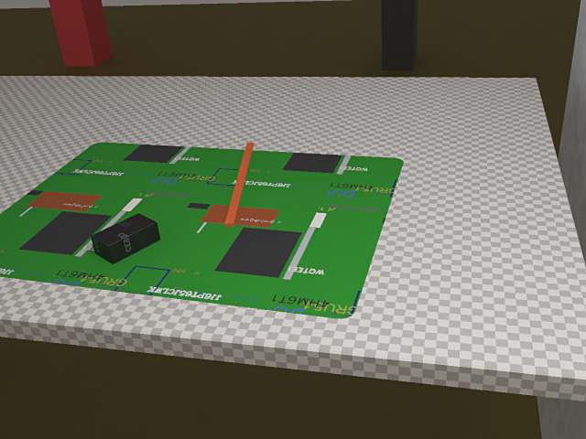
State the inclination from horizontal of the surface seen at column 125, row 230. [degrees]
0
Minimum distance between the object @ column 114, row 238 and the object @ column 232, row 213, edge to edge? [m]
0.083
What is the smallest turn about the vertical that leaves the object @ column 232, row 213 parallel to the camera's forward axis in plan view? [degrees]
5
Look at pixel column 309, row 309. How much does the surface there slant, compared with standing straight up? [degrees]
90
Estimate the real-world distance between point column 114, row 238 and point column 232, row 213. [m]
0.158
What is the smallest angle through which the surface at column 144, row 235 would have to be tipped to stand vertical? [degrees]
0
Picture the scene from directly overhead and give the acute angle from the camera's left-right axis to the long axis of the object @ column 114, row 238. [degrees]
47
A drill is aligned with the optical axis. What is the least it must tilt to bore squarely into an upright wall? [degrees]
30
